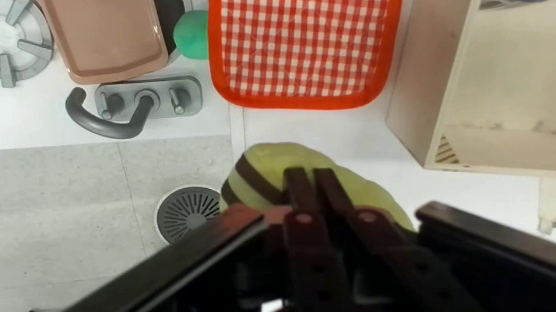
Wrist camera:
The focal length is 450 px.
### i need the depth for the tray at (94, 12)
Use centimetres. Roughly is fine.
About 59 centimetres.

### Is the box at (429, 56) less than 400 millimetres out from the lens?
yep

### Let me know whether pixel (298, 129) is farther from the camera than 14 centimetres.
yep

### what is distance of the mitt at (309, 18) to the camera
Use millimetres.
Close to 259 millimetres.

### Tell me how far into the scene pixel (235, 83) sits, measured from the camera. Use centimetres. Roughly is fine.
I'd say 27 centimetres.

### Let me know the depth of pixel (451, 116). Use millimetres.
I'd estimate 292 millimetres.

